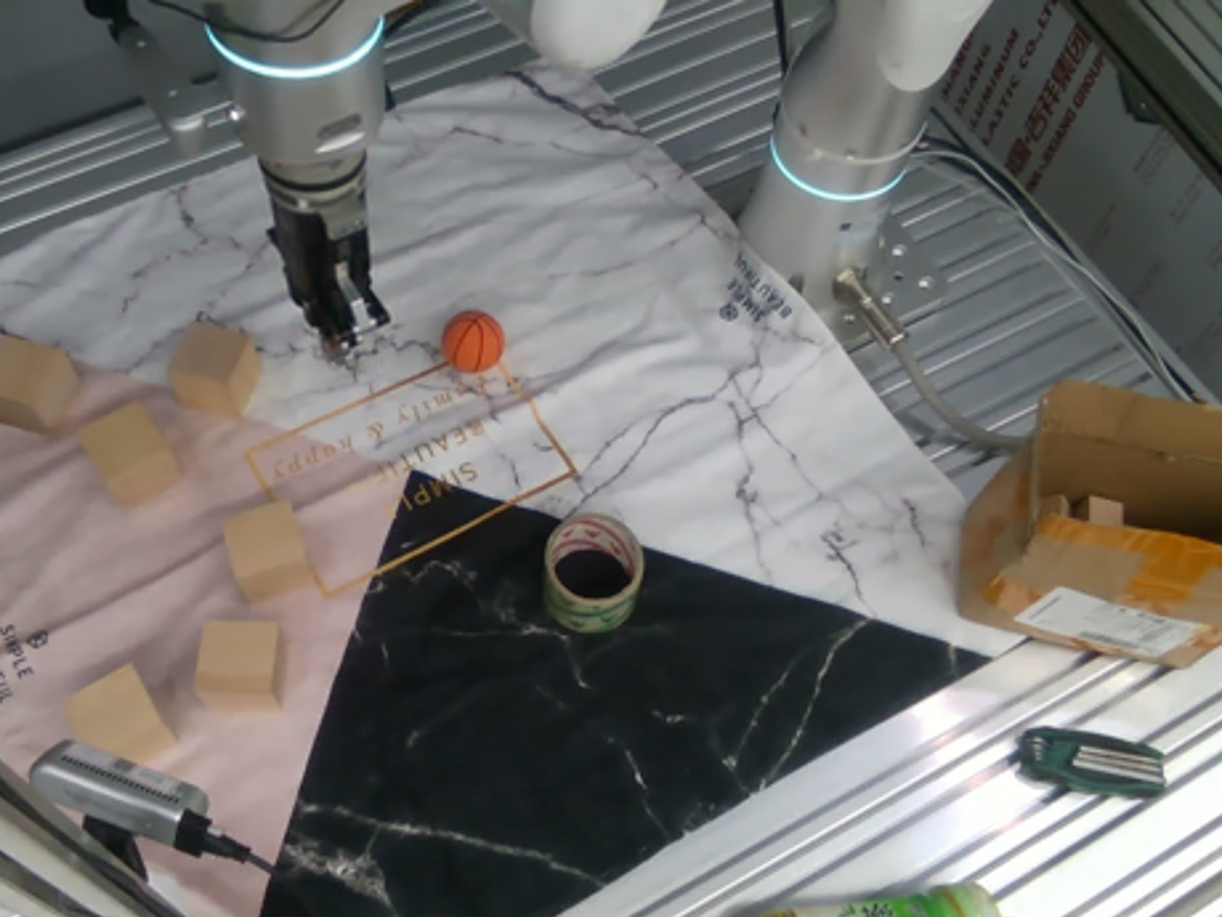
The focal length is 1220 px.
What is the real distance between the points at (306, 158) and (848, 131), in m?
0.495
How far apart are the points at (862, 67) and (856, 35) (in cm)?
2.8
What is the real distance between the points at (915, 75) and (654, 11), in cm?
37.9
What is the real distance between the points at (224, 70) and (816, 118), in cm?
52.7
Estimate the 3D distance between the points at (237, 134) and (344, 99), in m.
0.077
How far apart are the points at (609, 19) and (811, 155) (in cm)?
46.0
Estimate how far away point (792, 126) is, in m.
1.050
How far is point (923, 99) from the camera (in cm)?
99.7
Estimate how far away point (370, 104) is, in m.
0.732
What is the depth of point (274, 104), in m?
0.701
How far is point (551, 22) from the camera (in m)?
0.631
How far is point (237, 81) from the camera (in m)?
0.695
